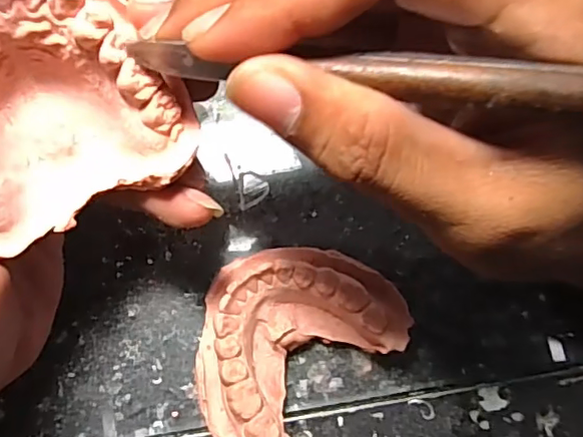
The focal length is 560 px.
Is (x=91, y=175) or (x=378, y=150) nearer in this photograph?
(x=378, y=150)

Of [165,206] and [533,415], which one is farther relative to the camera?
[533,415]

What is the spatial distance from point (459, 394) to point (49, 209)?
160 millimetres

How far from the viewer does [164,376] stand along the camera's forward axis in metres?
0.21

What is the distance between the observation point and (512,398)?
21.7 cm

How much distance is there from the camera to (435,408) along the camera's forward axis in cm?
21.5

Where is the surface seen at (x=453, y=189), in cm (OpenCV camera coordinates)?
(3.5, -0.6, 12.5)

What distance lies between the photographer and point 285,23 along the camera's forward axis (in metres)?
0.11

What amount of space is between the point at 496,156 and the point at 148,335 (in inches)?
5.66

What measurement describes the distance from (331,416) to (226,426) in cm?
4.2

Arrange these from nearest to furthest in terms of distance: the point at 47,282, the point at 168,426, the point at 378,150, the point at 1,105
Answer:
the point at 378,150
the point at 1,105
the point at 47,282
the point at 168,426

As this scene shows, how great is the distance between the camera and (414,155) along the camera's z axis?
4.73 inches

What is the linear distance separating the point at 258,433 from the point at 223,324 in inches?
1.45

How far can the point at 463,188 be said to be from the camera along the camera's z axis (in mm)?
126

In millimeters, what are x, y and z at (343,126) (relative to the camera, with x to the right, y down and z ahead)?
(11, -19, 117)

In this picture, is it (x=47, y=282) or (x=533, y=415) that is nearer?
(x=47, y=282)

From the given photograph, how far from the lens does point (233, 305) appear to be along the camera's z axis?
0.19 metres

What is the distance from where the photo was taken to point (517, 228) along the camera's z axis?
12.9 cm

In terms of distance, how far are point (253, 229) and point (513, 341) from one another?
0.11 meters

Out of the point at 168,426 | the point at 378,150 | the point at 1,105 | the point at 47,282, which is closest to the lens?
the point at 378,150

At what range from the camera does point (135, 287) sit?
21.7cm

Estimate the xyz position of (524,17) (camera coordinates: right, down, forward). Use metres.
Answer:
(0.044, -0.038, 0.110)

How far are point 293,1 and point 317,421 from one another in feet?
0.51
